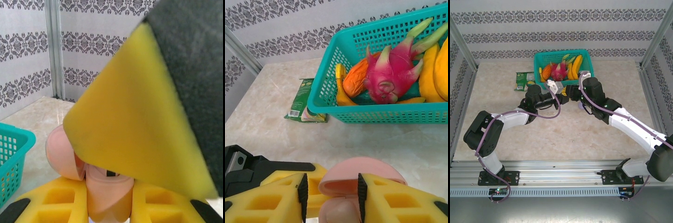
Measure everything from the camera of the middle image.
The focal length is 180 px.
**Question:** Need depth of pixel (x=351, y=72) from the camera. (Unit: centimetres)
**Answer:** 43.0 cm

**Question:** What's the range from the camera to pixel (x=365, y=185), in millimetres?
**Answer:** 79 mm

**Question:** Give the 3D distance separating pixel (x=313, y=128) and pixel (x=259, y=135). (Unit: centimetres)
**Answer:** 18.2 cm

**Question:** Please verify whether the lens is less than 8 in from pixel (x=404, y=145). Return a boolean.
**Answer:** False

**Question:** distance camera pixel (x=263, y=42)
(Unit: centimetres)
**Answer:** 66.8 cm

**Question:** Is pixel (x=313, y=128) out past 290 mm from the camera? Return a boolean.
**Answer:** True

